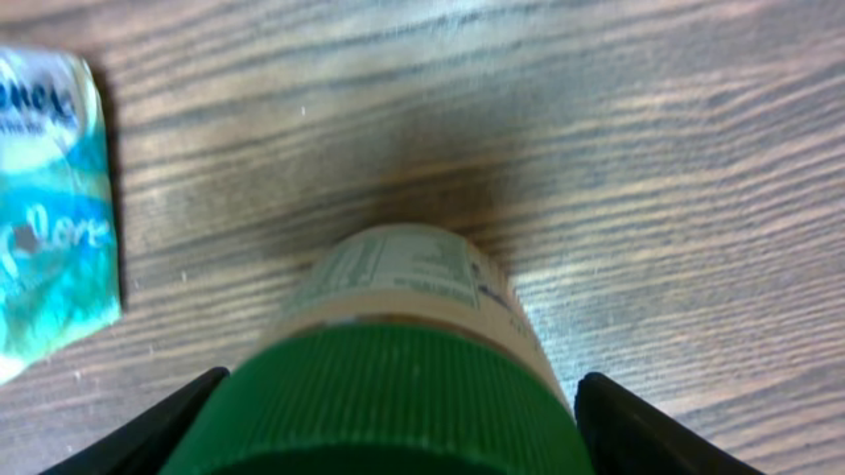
Would pushing the teal packet at <60, 296> toward the green-lidded jar send it rightward in this image?
Answer:
yes
To correct an aim that landed on the green-lidded jar when the teal packet at <60, 296> was the target, which way in the image should it move, left or right?
Answer:
left
If the camera fired its flash, would the teal packet at <60, 296> catch more of that light than the green-lidded jar?
Answer:
no
Moving at the same steady speed straight from the camera, which could the gripper reach last, the green-lidded jar or the teal packet at <60, 296>?
Answer:
the teal packet
